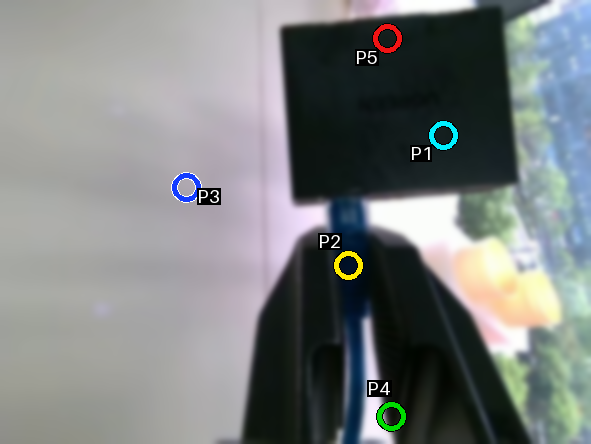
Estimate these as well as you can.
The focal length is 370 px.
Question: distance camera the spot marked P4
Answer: 70 mm

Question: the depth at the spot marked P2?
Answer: 90 mm

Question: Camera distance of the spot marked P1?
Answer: 86 mm

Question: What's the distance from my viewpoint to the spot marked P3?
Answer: 188 mm

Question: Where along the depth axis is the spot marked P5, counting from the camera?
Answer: 88 mm

